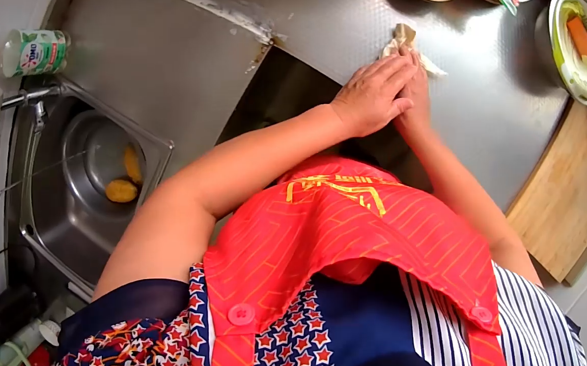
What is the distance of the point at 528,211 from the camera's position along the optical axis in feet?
1.788

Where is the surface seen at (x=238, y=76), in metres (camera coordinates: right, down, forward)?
(-0.096, -0.193, 0.538)

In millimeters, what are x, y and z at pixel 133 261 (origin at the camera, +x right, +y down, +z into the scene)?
(-126, 62, 219)

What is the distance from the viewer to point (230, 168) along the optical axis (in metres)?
0.329

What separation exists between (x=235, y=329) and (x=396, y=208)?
0.169m

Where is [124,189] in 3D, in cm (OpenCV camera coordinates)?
(-48.2, 1.8, 80.5)

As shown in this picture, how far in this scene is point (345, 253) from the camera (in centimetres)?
15.6

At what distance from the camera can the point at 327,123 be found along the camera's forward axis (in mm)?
401

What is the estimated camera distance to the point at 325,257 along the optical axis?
15.8 centimetres

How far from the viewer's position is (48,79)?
0.566 metres

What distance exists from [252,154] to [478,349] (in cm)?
28.7

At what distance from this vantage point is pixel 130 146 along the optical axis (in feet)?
2.462

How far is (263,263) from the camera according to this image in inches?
8.51

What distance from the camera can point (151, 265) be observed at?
0.219m
